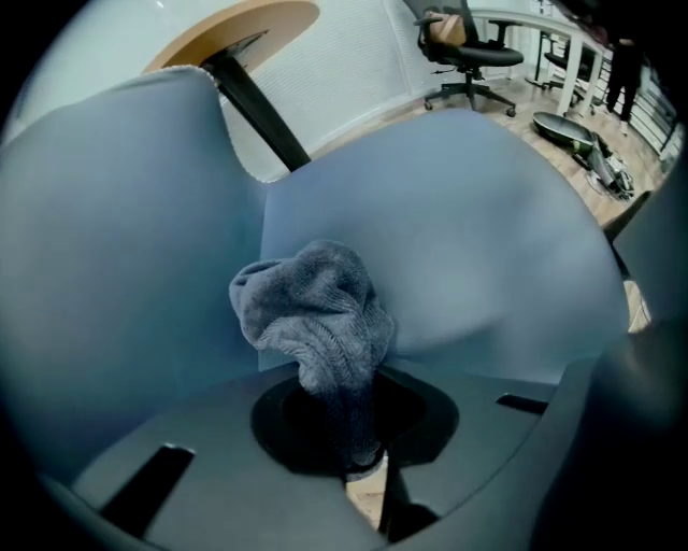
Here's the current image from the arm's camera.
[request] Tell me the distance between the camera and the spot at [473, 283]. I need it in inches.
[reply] 3.8 inches
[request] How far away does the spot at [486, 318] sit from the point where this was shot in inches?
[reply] 3.4 inches
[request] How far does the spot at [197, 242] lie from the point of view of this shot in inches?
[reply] 4.6 inches
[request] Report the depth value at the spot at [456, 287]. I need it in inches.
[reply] 4.0 inches
